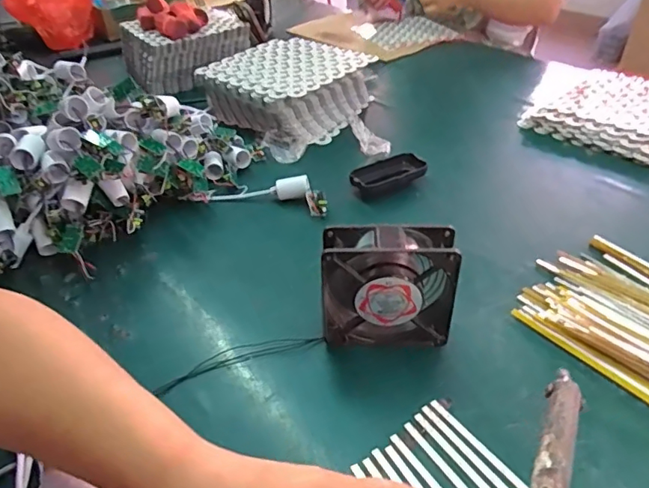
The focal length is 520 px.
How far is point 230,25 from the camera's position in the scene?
111.2cm

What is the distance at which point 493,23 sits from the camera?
1346mm

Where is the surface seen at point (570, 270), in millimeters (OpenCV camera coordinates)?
(276, 30, 587)

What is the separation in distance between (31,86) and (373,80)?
64.1 cm

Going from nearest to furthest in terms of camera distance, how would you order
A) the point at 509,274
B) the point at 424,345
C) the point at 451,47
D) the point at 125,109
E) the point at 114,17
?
the point at 424,345 < the point at 509,274 < the point at 125,109 < the point at 451,47 < the point at 114,17

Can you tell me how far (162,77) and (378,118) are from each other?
472mm

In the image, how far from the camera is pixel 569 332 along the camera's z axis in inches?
19.88

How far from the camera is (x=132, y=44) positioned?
109.4 cm

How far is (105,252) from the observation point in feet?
2.120

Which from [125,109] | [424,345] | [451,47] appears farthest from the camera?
[451,47]

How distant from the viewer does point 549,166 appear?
0.791 metres

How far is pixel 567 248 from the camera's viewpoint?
2.030ft

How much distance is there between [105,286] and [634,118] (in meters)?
0.820

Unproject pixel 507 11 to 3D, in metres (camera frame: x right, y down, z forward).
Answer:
(0.465, -0.589, 1.309)

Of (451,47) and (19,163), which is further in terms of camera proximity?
(451,47)

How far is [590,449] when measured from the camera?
41.8cm

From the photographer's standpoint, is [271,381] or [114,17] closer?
[271,381]

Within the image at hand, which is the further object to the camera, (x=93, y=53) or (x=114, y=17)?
(x=114, y=17)

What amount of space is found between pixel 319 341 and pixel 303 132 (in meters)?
0.458

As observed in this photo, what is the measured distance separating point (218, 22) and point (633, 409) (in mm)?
1047

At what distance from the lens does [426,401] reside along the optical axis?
1.501ft

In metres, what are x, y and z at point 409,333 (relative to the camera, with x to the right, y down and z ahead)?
(0.086, 0.090, 0.522)

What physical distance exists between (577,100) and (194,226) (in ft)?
2.211
